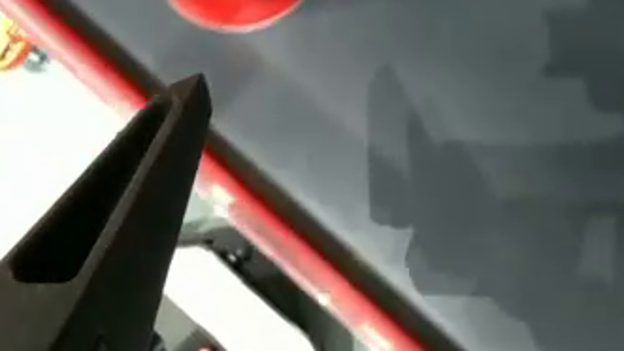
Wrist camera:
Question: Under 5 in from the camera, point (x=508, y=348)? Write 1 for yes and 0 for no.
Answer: 0

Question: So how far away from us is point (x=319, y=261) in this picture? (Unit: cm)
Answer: roughly 23.9 cm

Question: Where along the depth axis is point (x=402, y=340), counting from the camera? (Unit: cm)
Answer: roughly 23.1 cm

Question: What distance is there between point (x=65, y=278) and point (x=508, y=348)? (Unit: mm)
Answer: roughly 176 mm

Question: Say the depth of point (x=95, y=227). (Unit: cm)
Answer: roughly 9.4 cm

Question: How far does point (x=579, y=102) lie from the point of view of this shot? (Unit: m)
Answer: roughly 0.221 m

